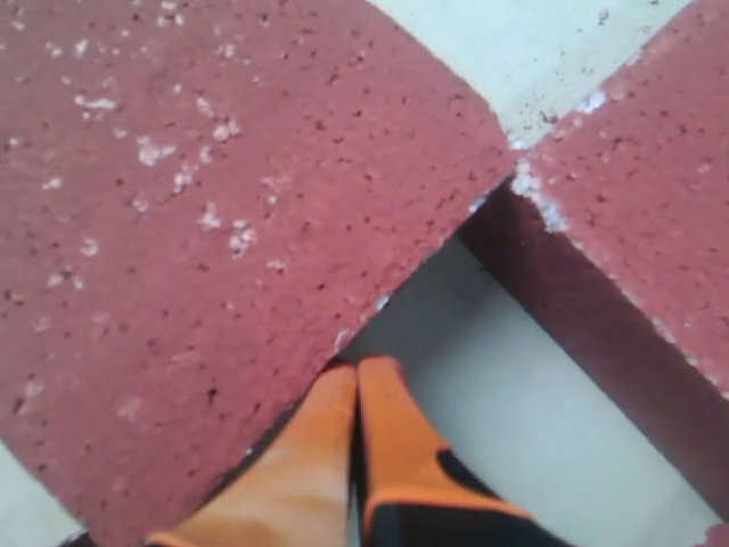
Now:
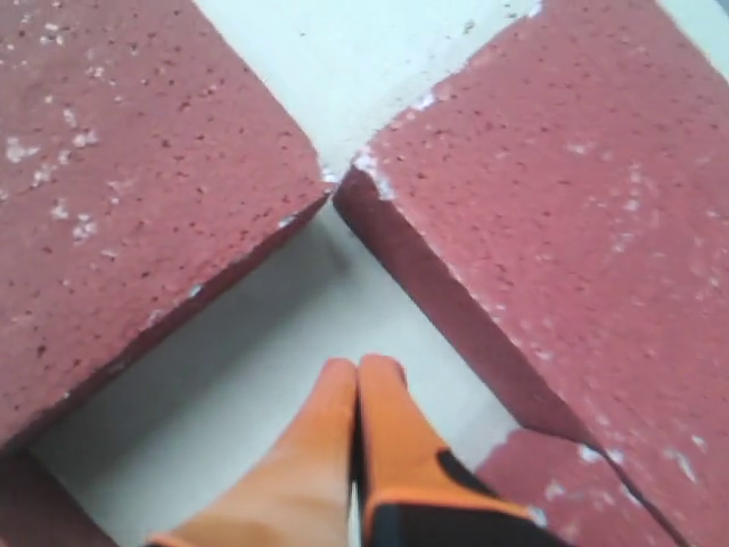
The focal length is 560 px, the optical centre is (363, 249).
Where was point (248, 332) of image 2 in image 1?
hidden
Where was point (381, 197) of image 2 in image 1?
[548, 228]
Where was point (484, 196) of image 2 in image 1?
[689, 223]
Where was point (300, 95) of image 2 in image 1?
hidden
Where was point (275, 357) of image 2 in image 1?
hidden
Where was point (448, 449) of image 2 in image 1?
on the gripper
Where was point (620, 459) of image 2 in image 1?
out of view
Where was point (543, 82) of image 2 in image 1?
out of view
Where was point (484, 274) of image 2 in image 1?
[703, 330]
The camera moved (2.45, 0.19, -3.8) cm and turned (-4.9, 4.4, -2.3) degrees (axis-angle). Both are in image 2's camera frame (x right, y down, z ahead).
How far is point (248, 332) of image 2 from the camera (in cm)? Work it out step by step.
Match in image 1: hidden, so can't triangulate
Estimated depth ≈ 18.6 cm
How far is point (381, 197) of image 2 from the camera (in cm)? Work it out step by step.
Match in image 1: (548, 228)
Lens distortion: small
Without the rotation = (548, 228) rotated by (4.9, -4.4, 2.3) degrees = (504, 187)
Disparity in x = 504 − 381 = 123 px
Pixels from centre = 504 − 363 = 141 px
Depth = (focal length × move right − pixels from centre × move ahead) ÷ disparity = (560 × 2.45 − 141 × (-3.8)) ÷ 123 = (1372 − (-535.8)) ÷ 123 = 1907.8 ÷ 123 = 15.5 cm
